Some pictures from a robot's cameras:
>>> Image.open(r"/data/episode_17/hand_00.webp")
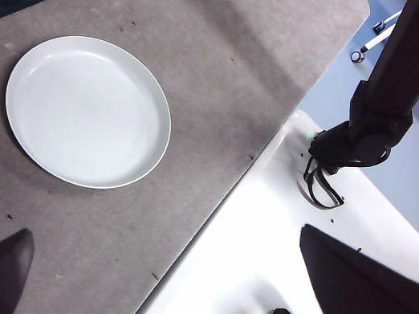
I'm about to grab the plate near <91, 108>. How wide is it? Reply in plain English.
The estimated width of the plate near <91, 108> is 18.8 cm.
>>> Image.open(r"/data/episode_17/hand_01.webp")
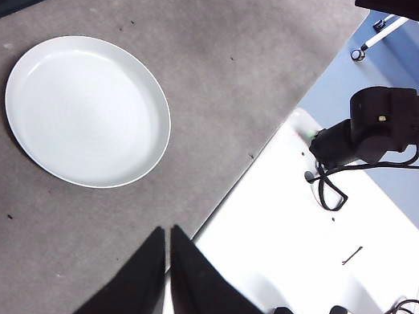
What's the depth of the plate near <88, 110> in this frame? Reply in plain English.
The distance between the lens and the plate near <88, 110> is 42.0 cm.
